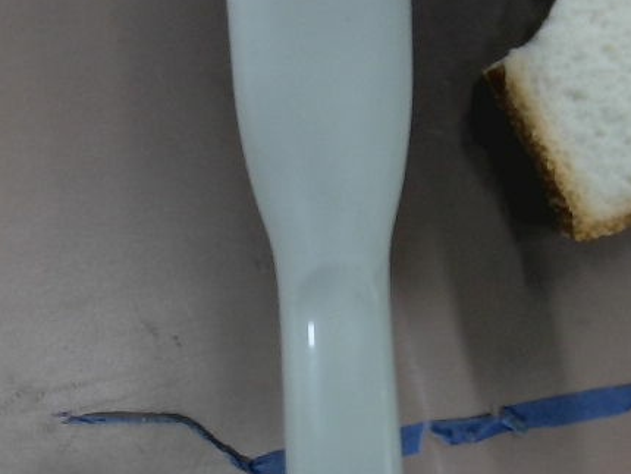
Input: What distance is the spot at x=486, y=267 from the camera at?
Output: 216 millimetres.
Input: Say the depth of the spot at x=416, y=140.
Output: 215 millimetres.
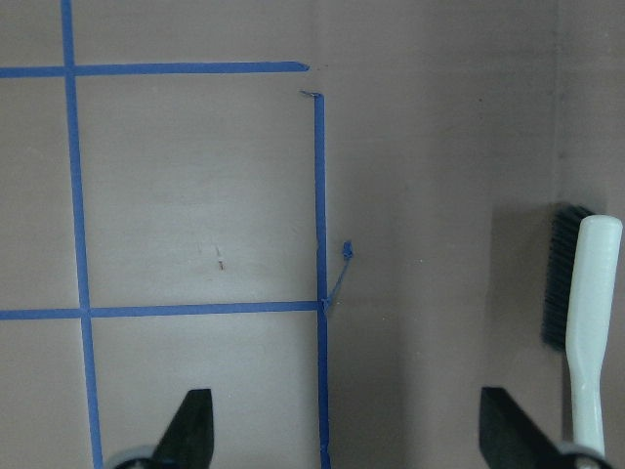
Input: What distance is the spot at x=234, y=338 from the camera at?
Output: 468 millimetres.
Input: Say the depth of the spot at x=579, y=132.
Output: 458 millimetres.
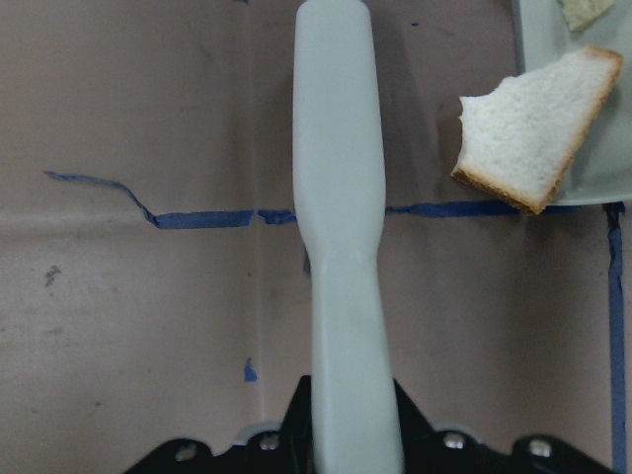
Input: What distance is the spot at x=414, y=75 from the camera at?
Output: 286 millimetres.
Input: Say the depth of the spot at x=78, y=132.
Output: 276 millimetres.
